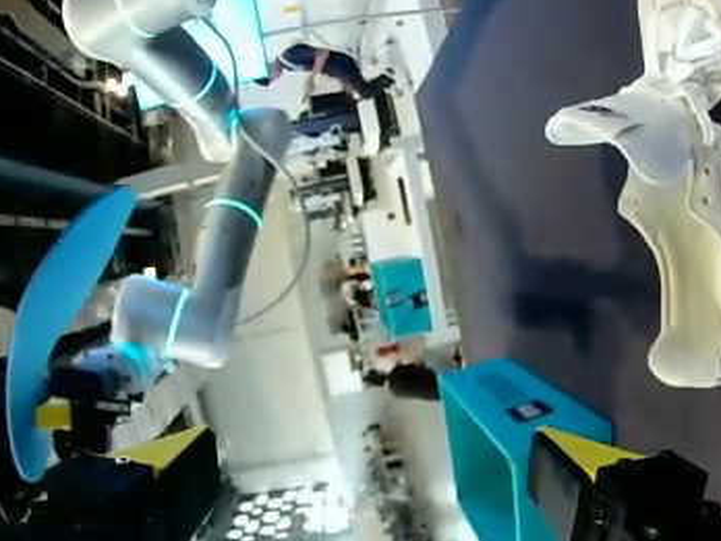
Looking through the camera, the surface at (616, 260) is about 40.7 cm away.
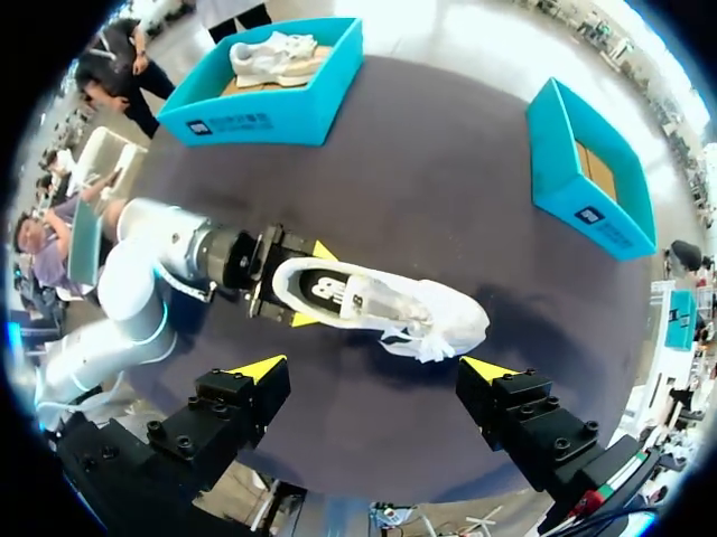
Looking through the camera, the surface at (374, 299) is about 26.2 cm away.
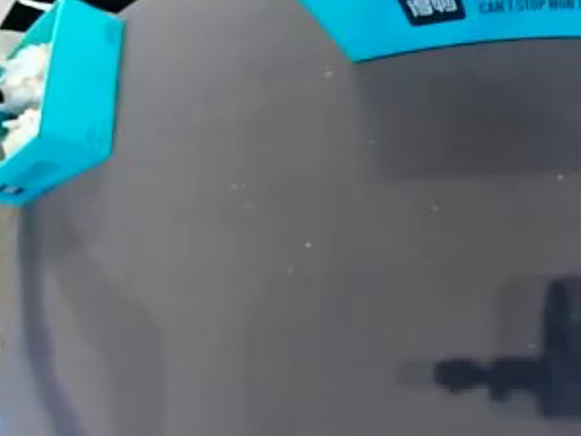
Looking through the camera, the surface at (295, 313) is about 41.5 cm away.
